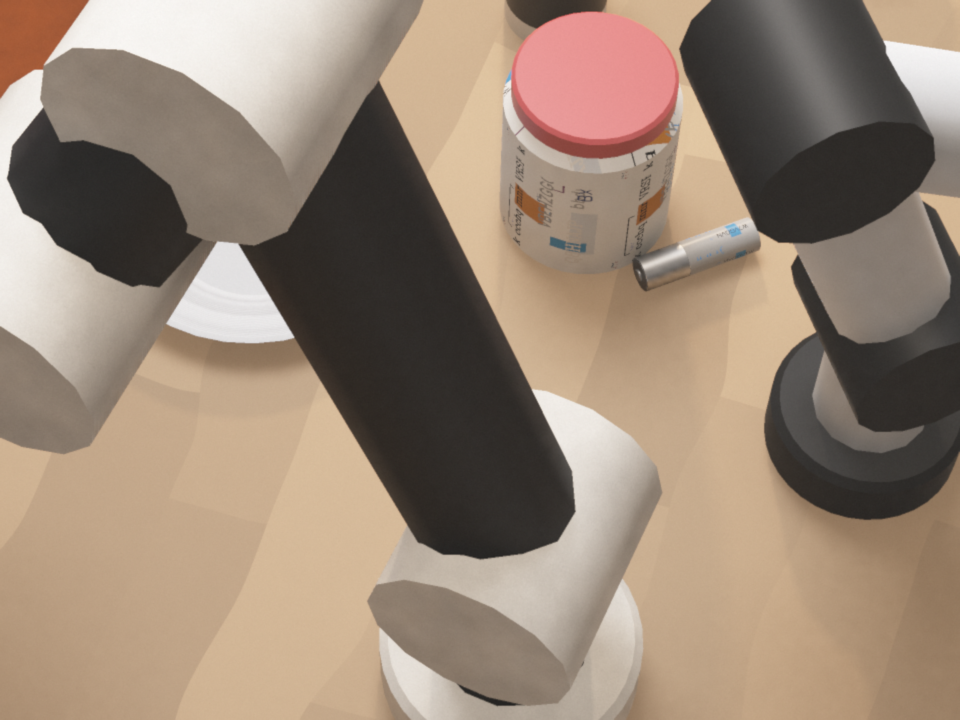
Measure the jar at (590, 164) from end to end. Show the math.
Actual span ≈ 13.5 cm
Edges: (586, 273), (596, 12)
Span in the image = √((596 - 586)² + (273 - 12)²) = 261 px
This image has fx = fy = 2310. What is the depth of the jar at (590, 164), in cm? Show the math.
Distance from the camera = focal length × actual span / span in the image = 2310 × 13.5 / 261 = 119.5 cm
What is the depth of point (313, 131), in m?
0.72
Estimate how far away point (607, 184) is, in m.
1.11
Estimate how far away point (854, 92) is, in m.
0.83
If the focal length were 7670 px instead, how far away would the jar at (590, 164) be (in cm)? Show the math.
Distance from the camera = focal length × actual span / span in the image = 7670 × 13.5 / 261 = 396.7 cm
